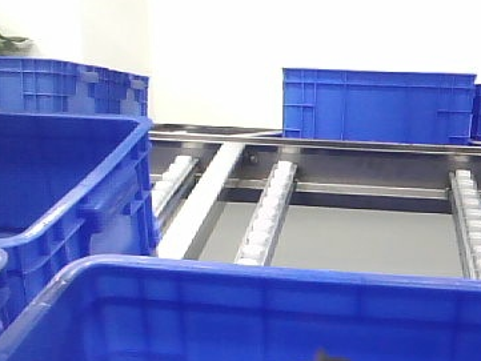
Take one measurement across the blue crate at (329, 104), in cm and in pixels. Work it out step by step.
Physical size ≈ 42.4 cm
Edge pixels: (284, 103), (472, 110)
Size in pixels = sqrt((472 - 284)^2 + (110 - 103)^2) = 188 px
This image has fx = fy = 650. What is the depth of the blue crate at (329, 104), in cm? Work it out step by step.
Distance = focal length * physical size / size in pixels = 650 * 42.4 / 188 = 146.6 cm
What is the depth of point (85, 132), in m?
0.792
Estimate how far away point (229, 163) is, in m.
1.077
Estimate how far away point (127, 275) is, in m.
0.485
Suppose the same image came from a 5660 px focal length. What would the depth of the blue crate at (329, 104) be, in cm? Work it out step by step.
Distance = focal length * physical size / size in pixels = 5660 * 42.4 / 188 = 1276.5 cm
